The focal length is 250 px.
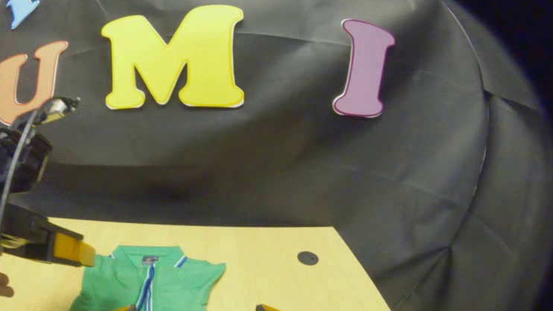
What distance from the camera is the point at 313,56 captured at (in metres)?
0.535

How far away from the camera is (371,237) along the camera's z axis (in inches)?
26.11

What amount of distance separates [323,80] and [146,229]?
622 millimetres

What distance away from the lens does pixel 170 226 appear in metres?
0.563

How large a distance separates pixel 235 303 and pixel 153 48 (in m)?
0.652

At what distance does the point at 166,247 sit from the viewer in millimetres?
462

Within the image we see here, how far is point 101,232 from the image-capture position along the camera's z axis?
0.461 m

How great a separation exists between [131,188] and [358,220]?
0.676 m

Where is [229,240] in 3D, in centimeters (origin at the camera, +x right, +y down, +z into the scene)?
(-11.1, 24.0, 55.8)

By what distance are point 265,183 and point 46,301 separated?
1.971 ft

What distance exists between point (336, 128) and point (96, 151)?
0.628 meters

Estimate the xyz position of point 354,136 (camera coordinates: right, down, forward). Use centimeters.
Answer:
(21.2, -6.5, 62.3)

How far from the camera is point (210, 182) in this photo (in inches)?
23.46

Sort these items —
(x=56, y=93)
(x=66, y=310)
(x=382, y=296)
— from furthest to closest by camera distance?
(x=382, y=296)
(x=56, y=93)
(x=66, y=310)

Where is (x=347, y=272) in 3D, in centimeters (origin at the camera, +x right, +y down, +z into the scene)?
(19.3, 29.7, 50.3)

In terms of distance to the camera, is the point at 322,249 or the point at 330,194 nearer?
the point at 322,249

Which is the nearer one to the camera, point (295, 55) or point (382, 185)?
point (295, 55)

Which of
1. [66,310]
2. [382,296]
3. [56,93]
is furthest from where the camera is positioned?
[382,296]

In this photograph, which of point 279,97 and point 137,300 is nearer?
point 137,300

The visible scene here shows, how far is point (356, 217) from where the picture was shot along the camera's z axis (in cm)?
69.6

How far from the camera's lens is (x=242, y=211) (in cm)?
63.8

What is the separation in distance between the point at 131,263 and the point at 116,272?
0.044 m

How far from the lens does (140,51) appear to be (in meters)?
0.468
